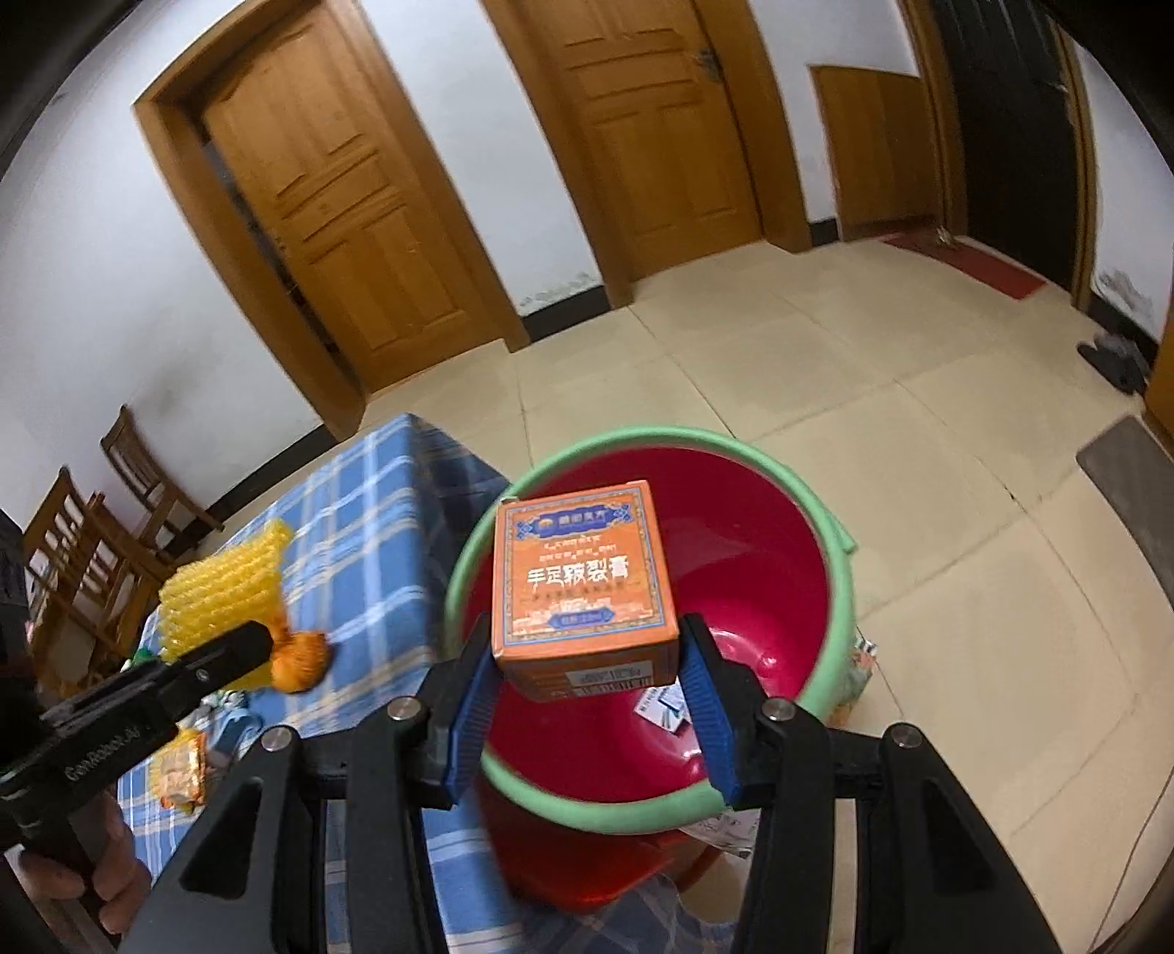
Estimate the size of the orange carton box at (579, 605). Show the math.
Real size: about 5.5 cm
Edges: (560, 494), (595, 694)
Size in pixels = sqrt((595 - 560)^2 + (694 - 494)^2) = 203 px
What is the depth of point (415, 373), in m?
1.971
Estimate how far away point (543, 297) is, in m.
1.618
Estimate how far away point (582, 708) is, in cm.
38.2
